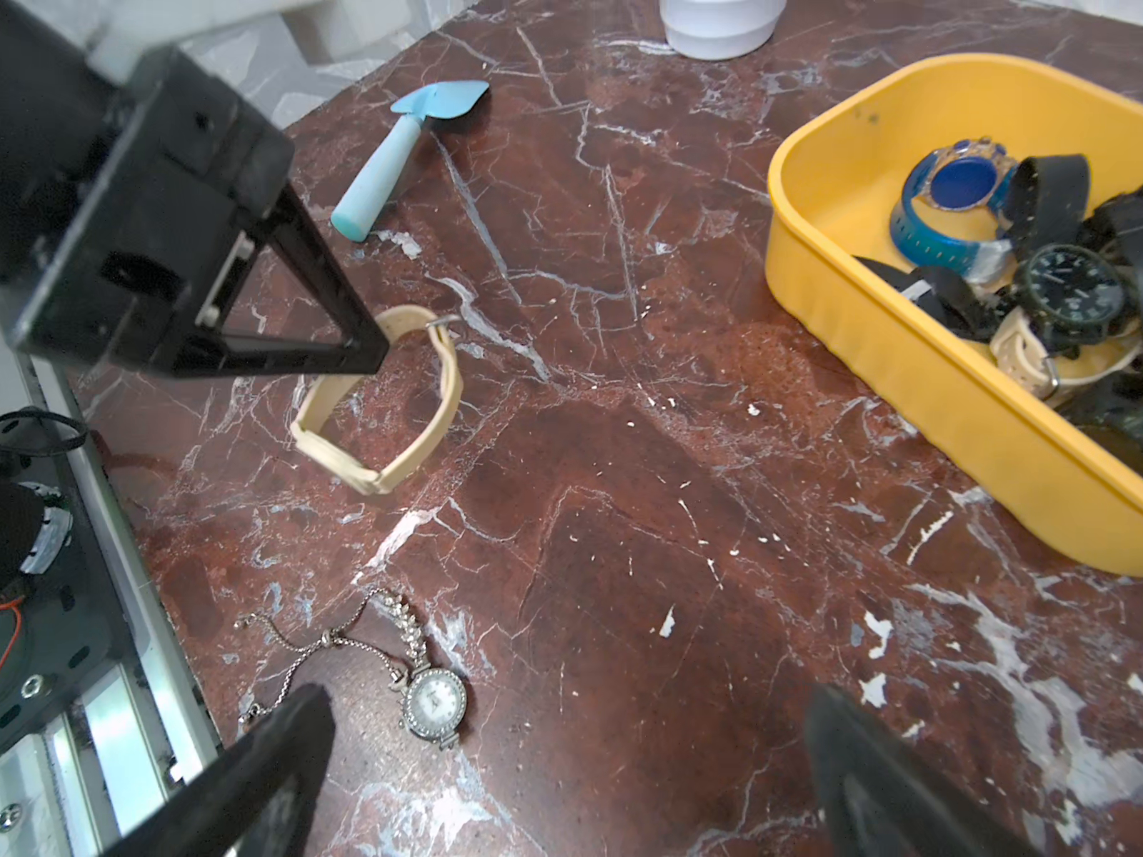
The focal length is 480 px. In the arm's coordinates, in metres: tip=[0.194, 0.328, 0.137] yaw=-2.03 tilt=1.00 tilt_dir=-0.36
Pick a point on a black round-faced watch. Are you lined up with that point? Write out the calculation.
Black round-faced watch: pixel (1069, 287)
Going straight down, the gripper lands at: (613, 722)
Gap right in the picture ≈ 0.213 m
Gap up in the picture ≈ 0.158 m
Picture right, in the arm's axes = (cos(yaw), sin(yaw)) = (cos(-2.03), sin(-2.03)) = (-0.443, -0.896)
Picture up, in the arm's axes = (-sin(yaw), cos(yaw)) = (0.896, -0.443)
Move = gap right * picture right + gap up * picture up = 0.213 * (-0.443, -0.896) + 0.158 * (0.896, -0.443) = (0.047, -0.261) m
Goal = tip + move = (0.194, 0.328) + (0.047, -0.261) = (0.241, 0.067) m
Distance to move = sqrt(0.047^2 + (-0.261)^2) = 0.265 m
Lined up (within 0.02 m)? 0.265 >= 0.02, so no
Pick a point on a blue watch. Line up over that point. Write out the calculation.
Blue watch: pixel (959, 180)
Going straight down, the gripper lands at: (613, 722)
Gap right in the picture ≈ 0.210 m
Gap up in the picture ≈ 0.251 m
Picture right, in the arm's axes = (cos(yaw), sin(yaw)) = (cos(-2.03), sin(-2.03)) = (-0.443, -0.896)
Picture up, in the arm's axes = (-sin(yaw), cos(yaw)) = (0.896, -0.443)
Move = gap right * picture right + gap up * picture up = 0.210 * (-0.443, -0.896) + 0.251 * (0.896, -0.443) = (0.132, -0.299) m
Goal = tip + move = (0.194, 0.328) + (0.132, -0.299) = (0.326, 0.029) m
Distance to move = sqrt(0.132^2 + (-0.299)^2) = 0.327 m
Lined up before moving (within 0.02 m)? 0.327 >= 0.02, so no
